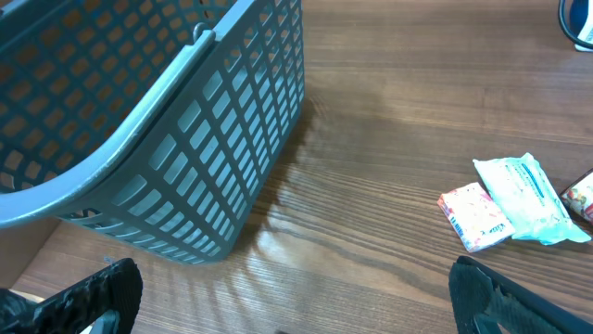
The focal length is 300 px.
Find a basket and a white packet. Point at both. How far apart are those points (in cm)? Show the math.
Basket: pixel (180, 157), depth ≈ 23.9 cm
White packet: pixel (523, 195), depth ≈ 36.0 cm
Gap in the image plane ≈ 37.0 cm
Depth gap = 36.0 − 23.9 = 12.1 cm
Distance = √(gap in the image plane² + depth gap²) = √(37.0² + 12.1²) = 38.9 cm
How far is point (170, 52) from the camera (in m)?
0.52
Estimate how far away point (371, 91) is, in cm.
55.3
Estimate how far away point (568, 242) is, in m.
0.36
